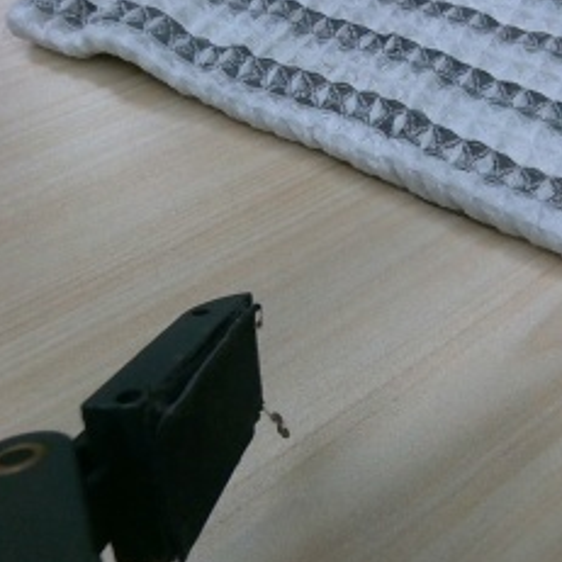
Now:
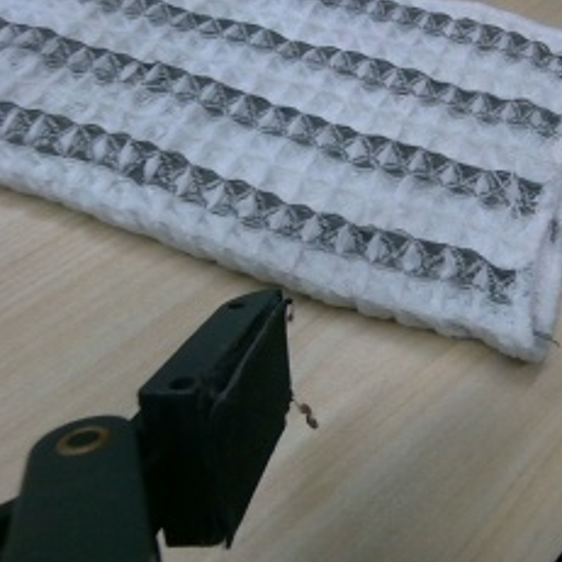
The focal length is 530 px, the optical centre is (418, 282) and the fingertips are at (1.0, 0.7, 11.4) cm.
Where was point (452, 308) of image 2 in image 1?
out of view
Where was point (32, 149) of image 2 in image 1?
[293, 100]
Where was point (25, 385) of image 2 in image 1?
[302, 298]
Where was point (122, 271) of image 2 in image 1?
[371, 211]
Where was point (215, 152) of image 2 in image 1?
[450, 115]
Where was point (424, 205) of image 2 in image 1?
out of view
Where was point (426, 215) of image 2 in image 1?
out of view
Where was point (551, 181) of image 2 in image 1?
out of view
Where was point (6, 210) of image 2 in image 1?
[265, 151]
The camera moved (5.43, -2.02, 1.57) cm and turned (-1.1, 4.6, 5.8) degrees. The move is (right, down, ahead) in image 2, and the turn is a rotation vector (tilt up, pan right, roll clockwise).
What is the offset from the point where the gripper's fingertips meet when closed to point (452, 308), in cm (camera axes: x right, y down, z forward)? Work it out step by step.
Match in image 1: out of view, so can't triangulate
Estimated depth ≈ 13.9 cm
Right of the camera = (x - centre x) · depth / focal length = (452 - 418) · 13.9 / 530 = 0.9 cm
Down from the camera = (y - centre y) · depth / focal length = (308 - 282) · 13.9 / 530 = 0.7 cm
Offset = (right, down, depth) - fingertips = (0.9, 0.7, 13.9) - (1.0, 0.7, 11.4) = (-0.1, 0.0, 2.5) cm
Between the fingers? no
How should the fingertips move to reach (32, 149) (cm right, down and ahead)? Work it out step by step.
Match in image 1: (293, 100)
Lens distortion: small
Corrected for the turn = (293, 100) rotated by (1.1, -4.6, -5.8) degrees = (227, 100)
Parallax in x = 227 - 32 = 195 px
Pixels from centre = 227 - 418 = -191 px
Depth = (focal length · move right - pixels from centre · move ahead) / parallax = (530 · 5.43 - (-191) · 1.57) / 195 = (2877.9 - (-299.87)) / 195 = 3177.77 / 195 = 16.3 cm
Right of the camera = (x - centre x) · depth / focal length = (32 - 418) · 16.3 / 530 = -11.9 cm
Down from the camera = (y - centre y) · depth / focal length = (149 - 282) · 16.3 / 530 = -4.1 cm
Offset = (right, down, depth) - fingertips = (-11.9, -4.1, 16.3) - (1.0, 0.7, 11.4) = (-12.9, -4.8, 4.9) cm
Between the fingers? no
